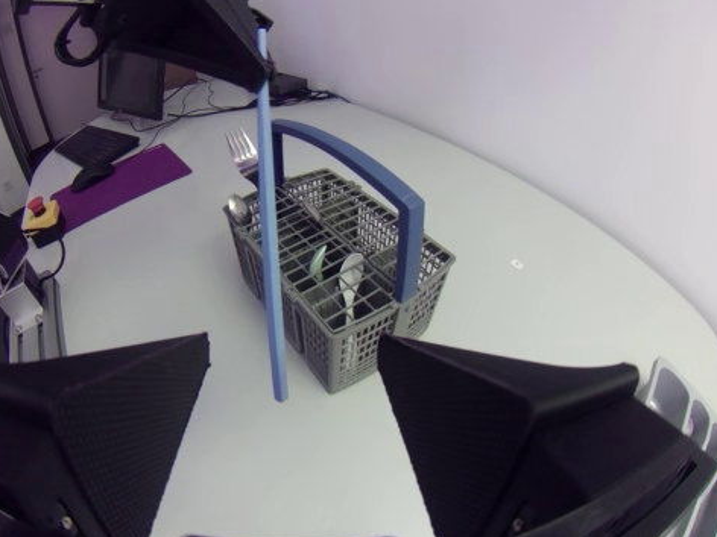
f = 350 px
**Question:** Camera-to-spot at pixel (562, 358) range in millimetres?
**Answer:** about 379 mm

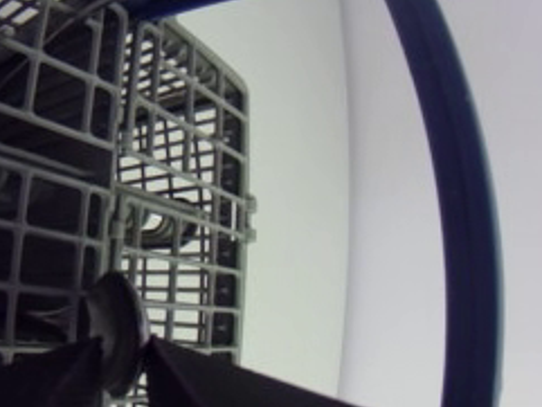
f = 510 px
**Question:** Camera-to-spot at pixel (338, 309) range in millimetres?
**Answer:** about 617 mm

